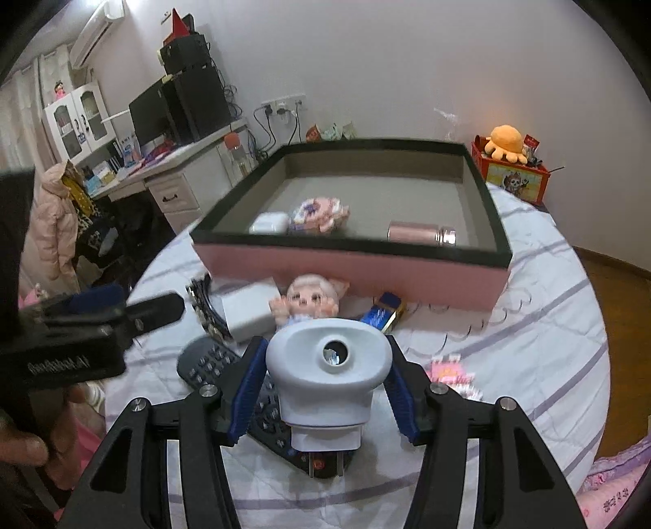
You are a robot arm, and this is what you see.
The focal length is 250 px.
Q: What is the depth value of the pink box near 354,270 in cm? Format: JSON
A: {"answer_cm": 19}
Q: I want to know how far the pink box near 354,270 is from pixel 475,447. Measure in cm. Format: JSON
A: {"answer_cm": 15}
Q: Identify whichever of pixel 475,447 and the remote near 211,364 lies farther from the camera. Format: JSON
A: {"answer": "remote near 211,364"}
Q: What's the depth of the doll near 311,299 in this frame in cm? Format: JSON
A: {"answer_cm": 17}
Q: how far apart the remote near 211,364 and the doll near 311,299
Measure in cm. Format: JSON
A: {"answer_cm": 9}
Q: Which sits in front relative to the camera, pixel 217,251 or pixel 196,92? Format: JSON
A: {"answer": "pixel 217,251"}
Q: Report the depth value at pixel 319,82. Measure in cm. Format: JSON
A: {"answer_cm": 89}
Q: Need the farther of pixel 293,164 and pixel 334,67 from the camera. Format: JSON
A: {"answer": "pixel 334,67"}
